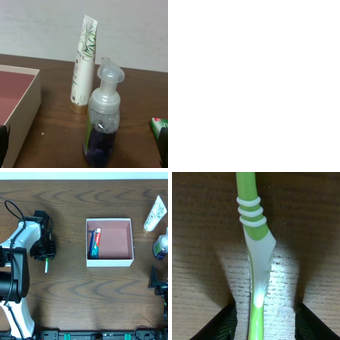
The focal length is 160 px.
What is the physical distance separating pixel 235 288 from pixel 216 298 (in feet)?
0.05

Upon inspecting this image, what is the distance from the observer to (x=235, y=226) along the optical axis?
0.219ft

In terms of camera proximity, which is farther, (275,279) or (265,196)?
(275,279)

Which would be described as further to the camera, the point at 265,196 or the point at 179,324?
the point at 179,324

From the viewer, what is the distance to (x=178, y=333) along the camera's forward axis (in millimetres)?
110

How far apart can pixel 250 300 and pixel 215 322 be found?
0.89 inches

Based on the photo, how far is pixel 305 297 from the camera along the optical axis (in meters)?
0.09

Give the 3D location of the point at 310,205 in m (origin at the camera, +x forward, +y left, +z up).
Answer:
(0.061, -0.021, 0.019)

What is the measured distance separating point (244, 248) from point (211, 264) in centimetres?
1.9

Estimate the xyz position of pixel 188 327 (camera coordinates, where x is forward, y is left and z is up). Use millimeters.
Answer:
(106, 44, -46)

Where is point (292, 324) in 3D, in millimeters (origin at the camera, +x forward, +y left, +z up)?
(104, -24, -45)

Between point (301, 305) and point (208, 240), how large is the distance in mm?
61

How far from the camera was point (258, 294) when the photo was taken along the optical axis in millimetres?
75

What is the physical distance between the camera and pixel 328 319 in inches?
4.02

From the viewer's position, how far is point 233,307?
0.09 metres

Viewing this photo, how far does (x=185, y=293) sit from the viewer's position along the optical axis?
3.49 inches

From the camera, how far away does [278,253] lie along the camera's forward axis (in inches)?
2.92

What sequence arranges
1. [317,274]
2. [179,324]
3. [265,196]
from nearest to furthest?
[265,196], [317,274], [179,324]

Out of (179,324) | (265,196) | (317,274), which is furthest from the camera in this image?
(179,324)

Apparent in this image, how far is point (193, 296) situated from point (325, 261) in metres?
0.07

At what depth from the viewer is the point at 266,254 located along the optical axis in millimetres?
63

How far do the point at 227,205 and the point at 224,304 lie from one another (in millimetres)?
57

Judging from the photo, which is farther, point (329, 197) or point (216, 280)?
point (216, 280)
